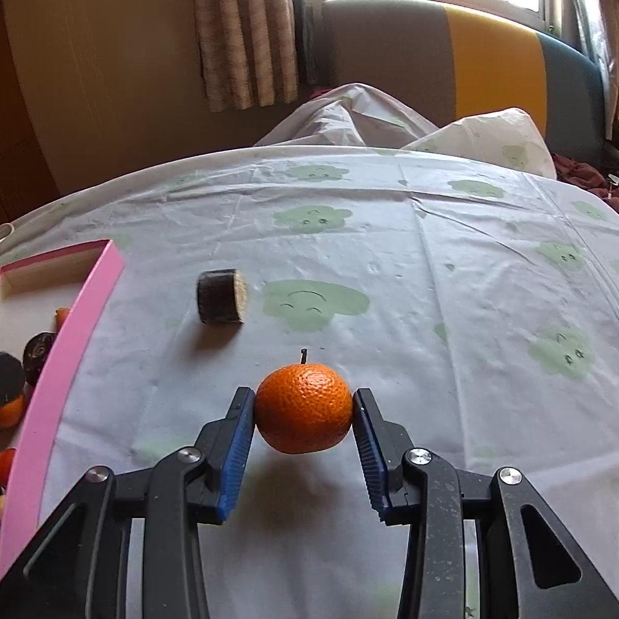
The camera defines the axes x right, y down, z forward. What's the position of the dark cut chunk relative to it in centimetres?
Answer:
(-4.6, -1.0, 17.5)
